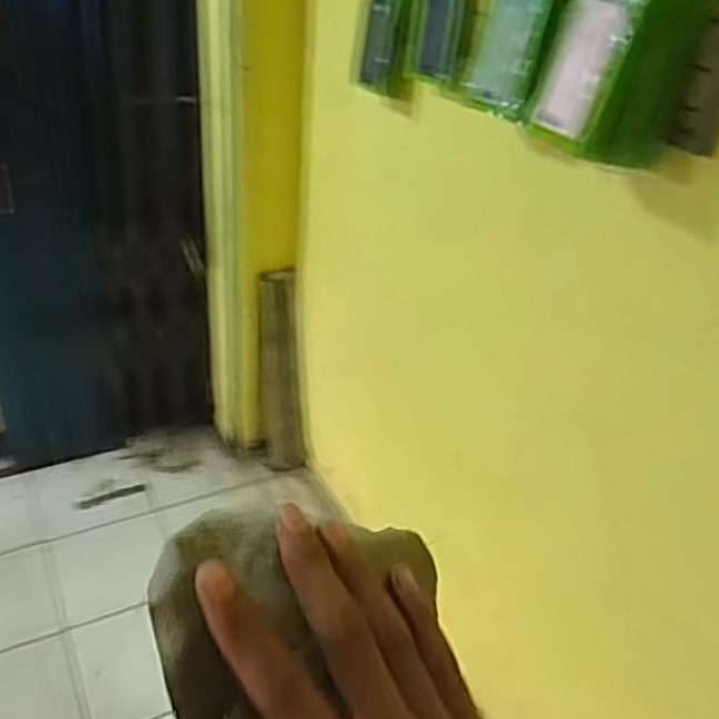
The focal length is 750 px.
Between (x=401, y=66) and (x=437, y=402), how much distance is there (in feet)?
2.454

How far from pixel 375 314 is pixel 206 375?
736 mm

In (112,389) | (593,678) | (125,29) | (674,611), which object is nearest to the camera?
(674,611)

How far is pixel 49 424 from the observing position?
2207mm

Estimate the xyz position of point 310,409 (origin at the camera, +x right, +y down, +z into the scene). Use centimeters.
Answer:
(-14.8, 15.1, 226.8)

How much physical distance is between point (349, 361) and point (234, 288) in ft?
1.384

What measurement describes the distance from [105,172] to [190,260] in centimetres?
35.3

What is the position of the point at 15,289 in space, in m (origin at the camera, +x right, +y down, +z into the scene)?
(-0.905, -0.185, 1.965)

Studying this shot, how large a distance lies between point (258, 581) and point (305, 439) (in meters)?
2.044

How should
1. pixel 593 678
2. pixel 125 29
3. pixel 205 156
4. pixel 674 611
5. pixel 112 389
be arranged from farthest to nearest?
pixel 112 389 > pixel 205 156 > pixel 125 29 > pixel 593 678 > pixel 674 611

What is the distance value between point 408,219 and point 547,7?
0.684 m

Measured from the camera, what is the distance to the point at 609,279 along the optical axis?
127.7 cm

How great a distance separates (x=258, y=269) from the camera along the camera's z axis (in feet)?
7.061

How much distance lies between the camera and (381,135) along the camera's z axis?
1.631 m

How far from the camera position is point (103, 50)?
5.915 feet

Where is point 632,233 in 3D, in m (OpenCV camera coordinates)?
(0.430, -0.199, 1.192)

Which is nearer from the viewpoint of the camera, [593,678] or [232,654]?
[232,654]

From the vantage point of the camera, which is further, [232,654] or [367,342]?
[367,342]

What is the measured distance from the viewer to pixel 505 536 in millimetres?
1648

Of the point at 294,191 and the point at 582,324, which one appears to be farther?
the point at 294,191

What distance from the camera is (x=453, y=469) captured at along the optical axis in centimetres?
175.7

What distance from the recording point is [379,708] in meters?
0.278

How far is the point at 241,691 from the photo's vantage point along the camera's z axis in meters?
0.265
